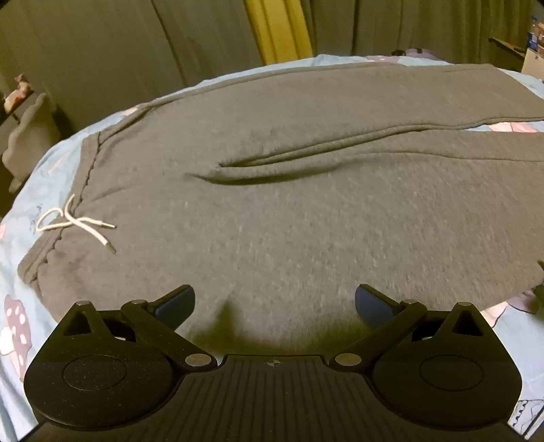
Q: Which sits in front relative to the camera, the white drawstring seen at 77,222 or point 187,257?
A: point 187,257
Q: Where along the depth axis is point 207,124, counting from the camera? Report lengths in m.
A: about 0.330 meters
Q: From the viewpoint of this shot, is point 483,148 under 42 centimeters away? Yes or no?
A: yes
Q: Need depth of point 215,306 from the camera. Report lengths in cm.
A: about 18.1 centimeters
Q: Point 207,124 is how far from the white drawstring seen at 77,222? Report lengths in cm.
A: about 22.7 centimeters
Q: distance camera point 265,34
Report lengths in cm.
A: about 87.2 centimeters
